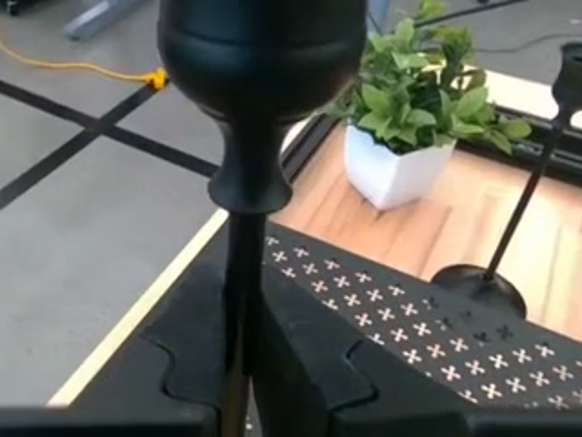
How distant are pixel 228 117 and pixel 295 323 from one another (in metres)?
0.029

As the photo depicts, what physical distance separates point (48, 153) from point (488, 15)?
221.5 cm

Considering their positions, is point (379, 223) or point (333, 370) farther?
point (379, 223)

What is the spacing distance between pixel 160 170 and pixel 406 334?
1.644 metres

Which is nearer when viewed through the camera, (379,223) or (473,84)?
(473,84)

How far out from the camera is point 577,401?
0.260 meters

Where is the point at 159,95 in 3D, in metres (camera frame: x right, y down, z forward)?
(-0.495, -0.460, 2.145)

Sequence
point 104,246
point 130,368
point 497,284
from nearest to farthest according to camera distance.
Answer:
point 130,368 < point 497,284 < point 104,246

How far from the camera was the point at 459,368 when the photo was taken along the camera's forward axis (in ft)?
0.862

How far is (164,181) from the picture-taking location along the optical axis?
1.801 metres

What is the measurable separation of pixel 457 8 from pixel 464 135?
2.832 meters

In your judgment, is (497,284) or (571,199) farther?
(571,199)

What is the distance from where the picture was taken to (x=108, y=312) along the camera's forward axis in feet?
4.634

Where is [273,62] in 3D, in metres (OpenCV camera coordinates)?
(-0.002, -0.020, 0.075)

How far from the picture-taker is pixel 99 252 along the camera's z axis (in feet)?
5.086

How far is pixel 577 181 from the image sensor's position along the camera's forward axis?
599 mm

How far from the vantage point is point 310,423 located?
6.9 cm

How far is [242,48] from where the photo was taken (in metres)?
0.074

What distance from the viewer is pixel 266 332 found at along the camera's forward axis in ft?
0.280

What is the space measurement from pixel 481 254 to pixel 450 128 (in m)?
0.115

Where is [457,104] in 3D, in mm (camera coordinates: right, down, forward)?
(120, -85, 460)

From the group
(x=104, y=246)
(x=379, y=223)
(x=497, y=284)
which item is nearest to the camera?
(x=497, y=284)
